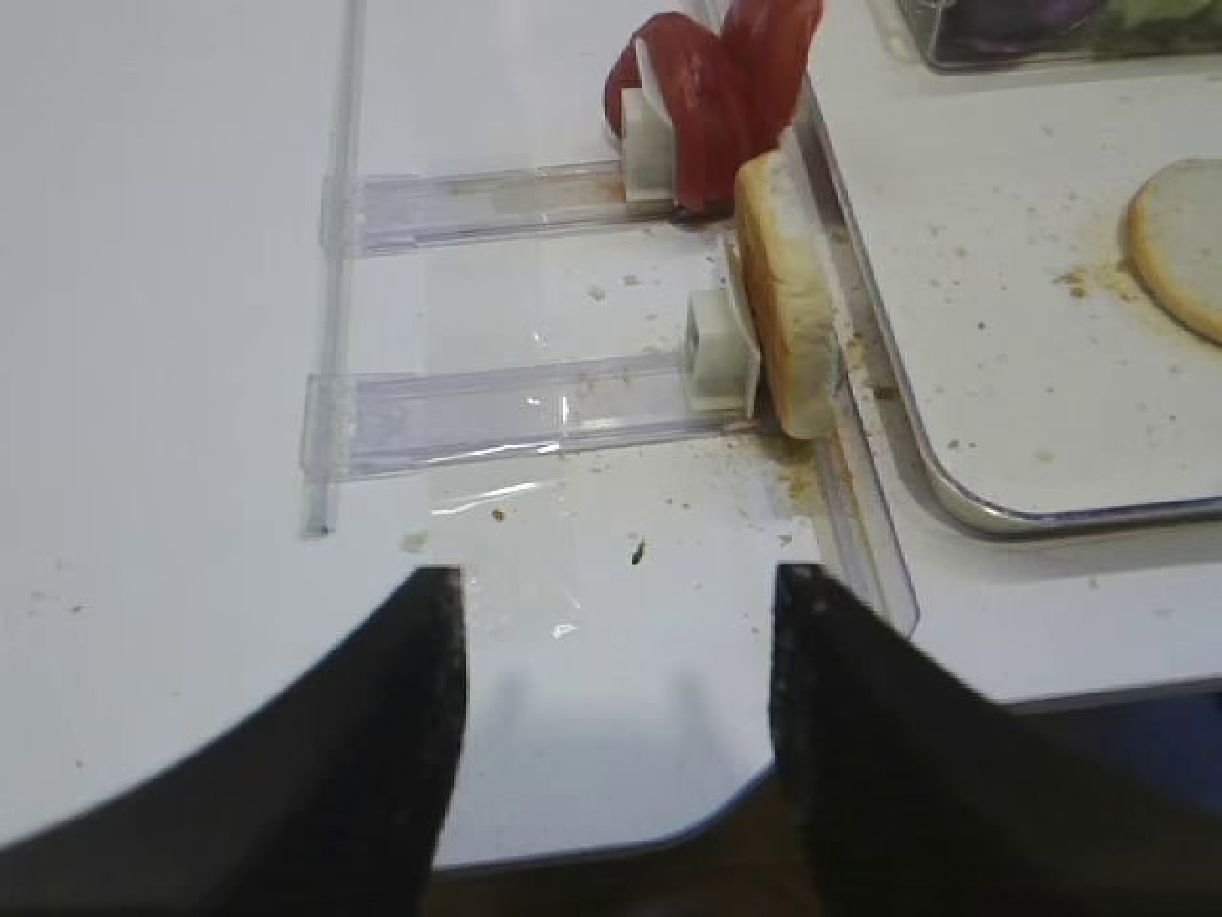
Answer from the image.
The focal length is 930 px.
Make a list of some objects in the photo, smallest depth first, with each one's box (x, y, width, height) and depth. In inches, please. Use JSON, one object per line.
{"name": "bread slice", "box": [735, 151, 103, 288], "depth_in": 10.0}
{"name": "white plastic block", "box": [684, 243, 76, 175], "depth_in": 11.5}
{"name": "white tray", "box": [813, 4, 409, 529], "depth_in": 12.8}
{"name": "clear acrylic rail frame", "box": [302, 0, 614, 632], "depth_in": 12.9}
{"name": "red tomato slice", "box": [722, 0, 101, 149], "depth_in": 13.1}
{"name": "red tomato slice", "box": [603, 13, 153, 201], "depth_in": 13.2}
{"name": "white plastic block", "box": [621, 40, 55, 161], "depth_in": 13.6}
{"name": "bread slice", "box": [1128, 159, 94, 185], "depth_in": 14.4}

